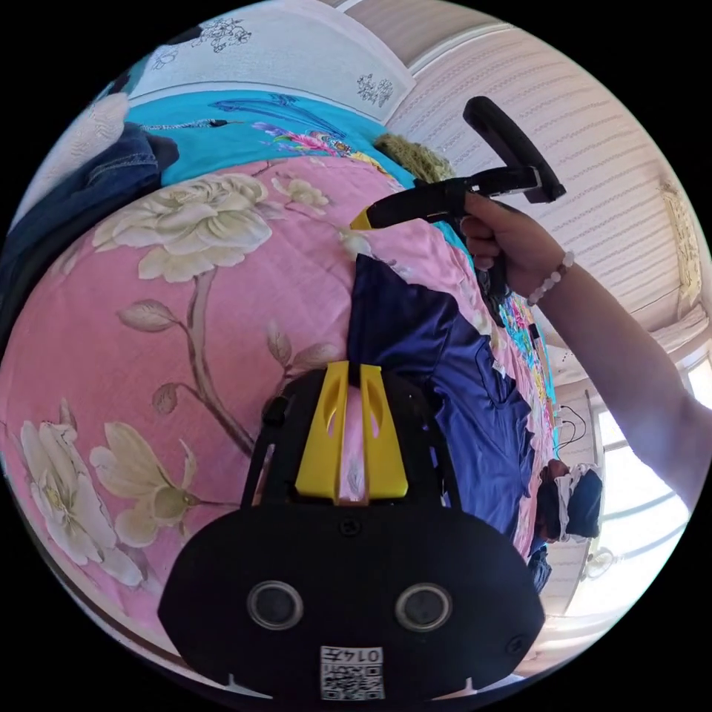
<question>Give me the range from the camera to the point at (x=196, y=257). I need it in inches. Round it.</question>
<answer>About 5 inches</answer>
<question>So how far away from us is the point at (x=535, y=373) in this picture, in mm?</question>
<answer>About 811 millimetres</answer>
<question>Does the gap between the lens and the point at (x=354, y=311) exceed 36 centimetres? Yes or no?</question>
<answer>No</answer>
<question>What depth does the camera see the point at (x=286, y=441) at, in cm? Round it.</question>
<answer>About 7 centimetres</answer>
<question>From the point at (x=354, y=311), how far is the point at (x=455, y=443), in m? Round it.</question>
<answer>About 0.21 metres</answer>
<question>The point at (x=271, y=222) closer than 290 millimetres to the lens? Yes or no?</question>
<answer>Yes</answer>
